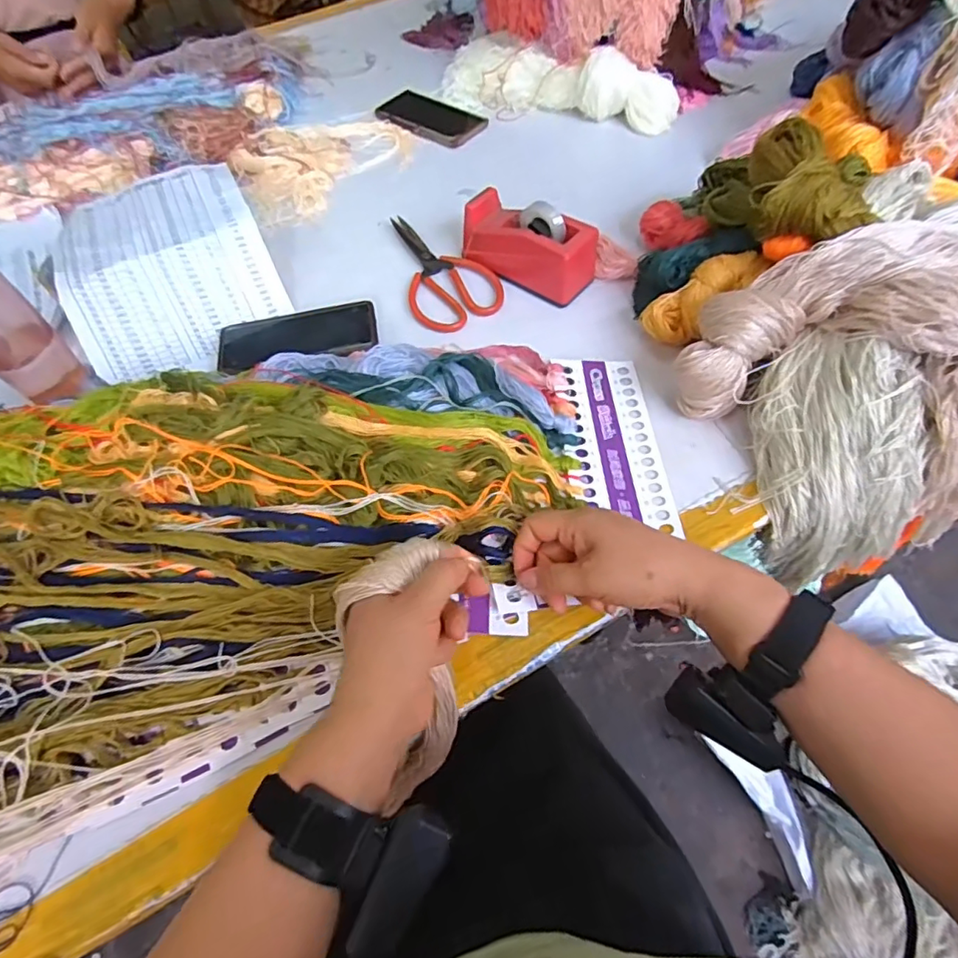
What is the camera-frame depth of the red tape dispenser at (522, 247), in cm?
61.6
